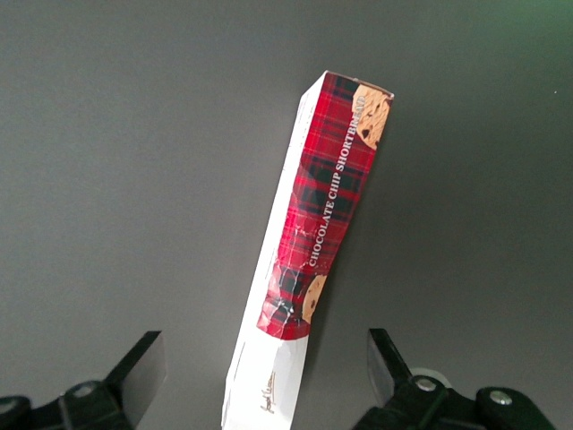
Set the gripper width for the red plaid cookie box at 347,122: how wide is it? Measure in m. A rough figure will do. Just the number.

0.03

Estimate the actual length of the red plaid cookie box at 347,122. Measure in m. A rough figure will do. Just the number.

0.14

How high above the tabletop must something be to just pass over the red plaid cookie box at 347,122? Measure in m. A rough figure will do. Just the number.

0.09

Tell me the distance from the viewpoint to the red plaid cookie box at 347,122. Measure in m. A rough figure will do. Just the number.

0.18

